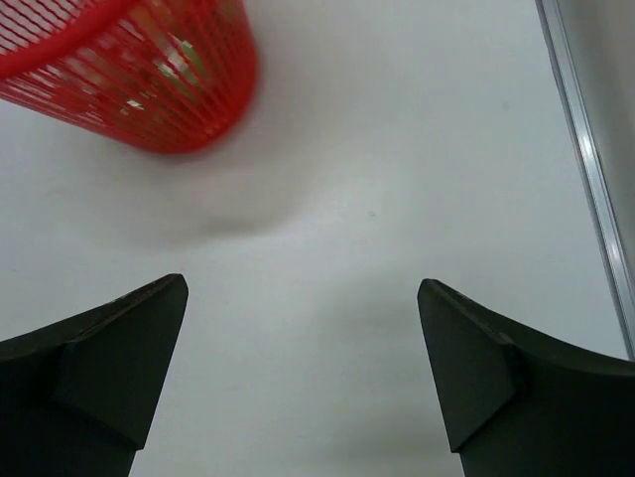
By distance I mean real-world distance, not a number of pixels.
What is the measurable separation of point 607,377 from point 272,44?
44.2cm

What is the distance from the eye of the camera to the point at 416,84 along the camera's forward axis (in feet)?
1.276

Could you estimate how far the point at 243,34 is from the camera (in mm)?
342

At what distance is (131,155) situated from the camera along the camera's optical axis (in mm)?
424

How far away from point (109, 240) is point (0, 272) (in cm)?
13.7

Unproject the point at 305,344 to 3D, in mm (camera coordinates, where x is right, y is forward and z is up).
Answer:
(-12, 368, -94)

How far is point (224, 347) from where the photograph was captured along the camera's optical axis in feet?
1.241

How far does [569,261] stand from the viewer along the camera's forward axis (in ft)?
1.135

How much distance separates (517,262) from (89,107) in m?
0.364

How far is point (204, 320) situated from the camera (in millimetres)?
385

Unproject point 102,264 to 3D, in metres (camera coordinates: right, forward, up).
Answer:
(-0.229, 0.410, -0.022)

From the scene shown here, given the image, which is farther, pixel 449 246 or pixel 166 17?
pixel 449 246

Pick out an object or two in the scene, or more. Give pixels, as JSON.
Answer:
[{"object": "red mesh bin", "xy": [148, 69]}]

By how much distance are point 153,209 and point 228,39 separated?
19.2cm

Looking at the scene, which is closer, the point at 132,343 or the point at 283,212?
the point at 132,343

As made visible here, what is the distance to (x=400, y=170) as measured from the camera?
37.9 centimetres

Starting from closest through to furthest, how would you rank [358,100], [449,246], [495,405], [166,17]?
[495,405] → [166,17] → [449,246] → [358,100]

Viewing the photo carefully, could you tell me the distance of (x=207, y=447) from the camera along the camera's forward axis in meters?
0.367
